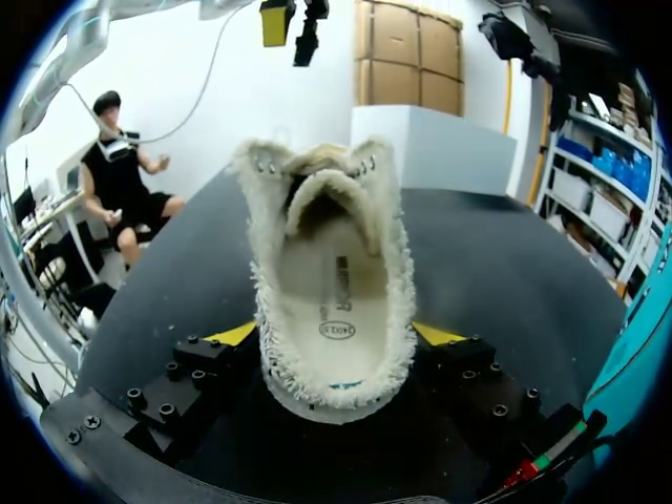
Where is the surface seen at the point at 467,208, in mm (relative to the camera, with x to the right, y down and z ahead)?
(208, -65, 304)

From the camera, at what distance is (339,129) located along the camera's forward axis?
53.19 inches

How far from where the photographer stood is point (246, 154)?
0.361 ft

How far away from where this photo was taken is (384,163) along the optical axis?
11.4cm

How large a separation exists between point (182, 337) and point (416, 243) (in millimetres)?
220

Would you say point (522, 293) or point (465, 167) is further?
point (465, 167)

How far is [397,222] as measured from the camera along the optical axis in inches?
4.08

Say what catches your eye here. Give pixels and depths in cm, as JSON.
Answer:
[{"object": "insole", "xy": [338, 289], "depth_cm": 11.9}]

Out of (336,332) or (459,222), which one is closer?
(336,332)

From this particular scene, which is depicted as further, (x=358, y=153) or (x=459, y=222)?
(x=459, y=222)

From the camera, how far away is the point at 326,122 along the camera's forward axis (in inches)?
51.74

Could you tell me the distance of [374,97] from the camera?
1.138 metres

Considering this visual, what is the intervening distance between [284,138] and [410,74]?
96.3 cm

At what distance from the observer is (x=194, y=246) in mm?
202

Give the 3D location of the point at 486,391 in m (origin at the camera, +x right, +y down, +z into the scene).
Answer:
(0.049, 0.046, 0.049)

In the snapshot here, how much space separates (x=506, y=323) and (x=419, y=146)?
292 millimetres

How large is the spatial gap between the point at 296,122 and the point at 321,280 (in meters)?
1.471

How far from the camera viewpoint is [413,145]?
0.313 metres
